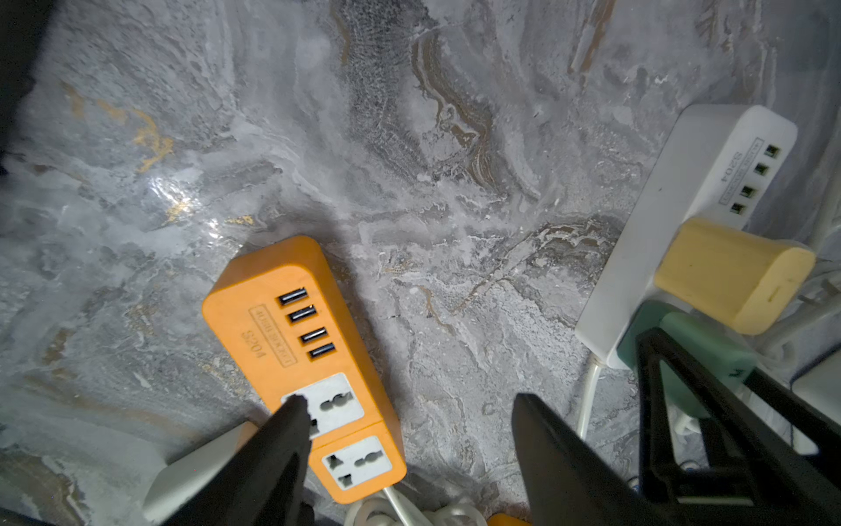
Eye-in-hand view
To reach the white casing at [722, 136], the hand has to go right.
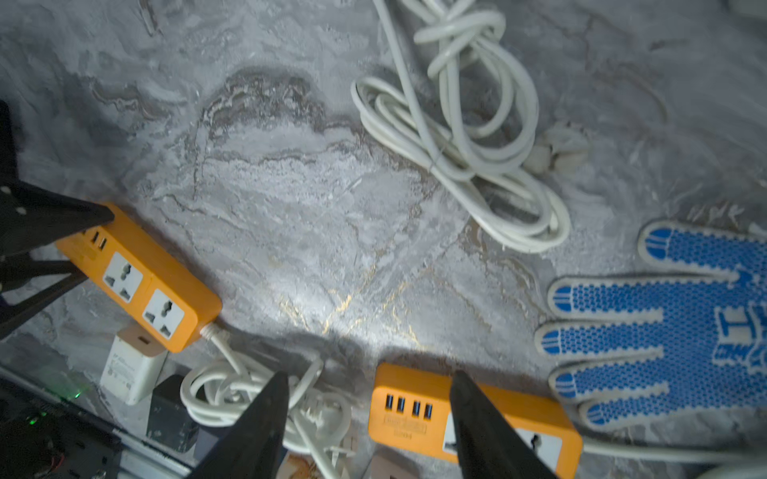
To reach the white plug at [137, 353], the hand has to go left.
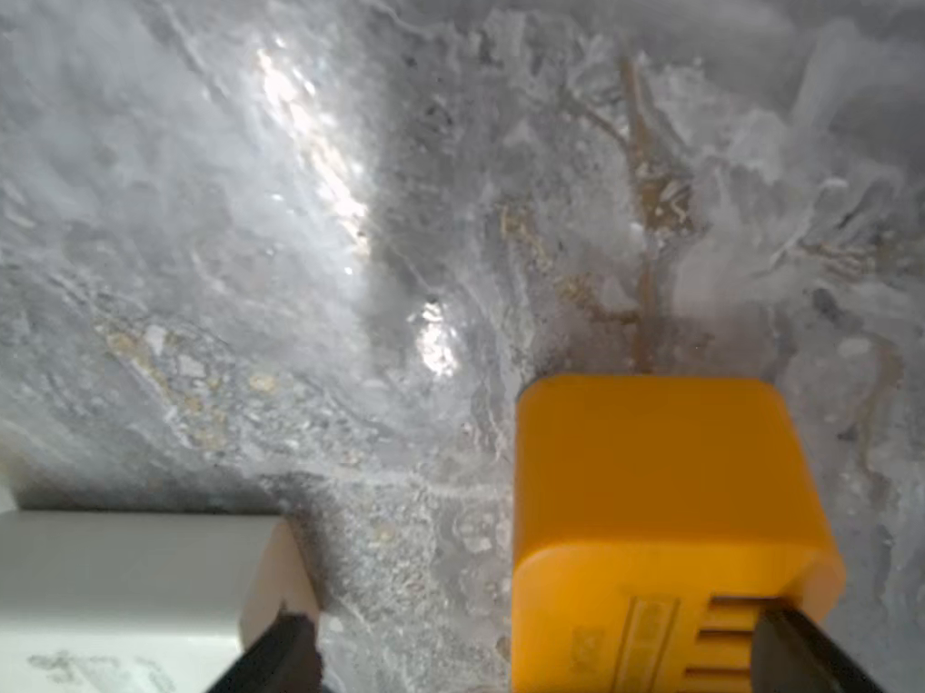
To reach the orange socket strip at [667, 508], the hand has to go right.
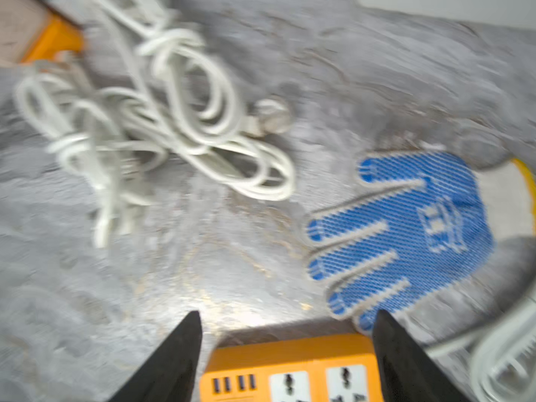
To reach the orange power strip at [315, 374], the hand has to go right.
